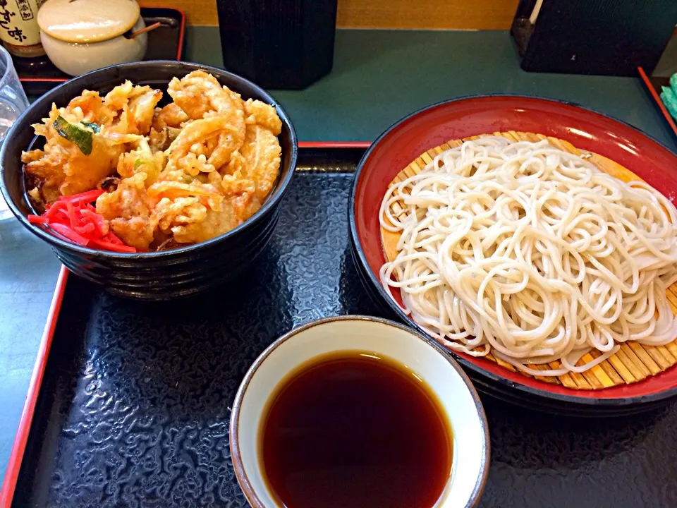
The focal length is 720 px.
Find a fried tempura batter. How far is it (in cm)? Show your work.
Position in the image: (161, 157)
Edge pixels: (22, 157), (280, 159)
Size in pixels = sqrt((280 - 22)^2 + (159 - 157)^2) = 258 px
True size: about 12.5 cm
Distance from the camera = focal length * true size / size in pixels = 720 * 12.5 / 258 = 34.9 cm
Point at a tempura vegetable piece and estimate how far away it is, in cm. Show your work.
Position in the image: (68, 159)
Edge pixels: (22, 154), (116, 165)
Size in pixels = sqrt((116 - 22)^2 + (165 - 154)^2) = 95 px
True size: about 4.4 cm
Distance from the camera = focal length * true size / size in pixels = 720 * 4.4 / 95 = 33.3 cm
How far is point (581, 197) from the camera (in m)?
0.388
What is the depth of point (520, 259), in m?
0.367
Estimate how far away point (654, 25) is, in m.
0.512
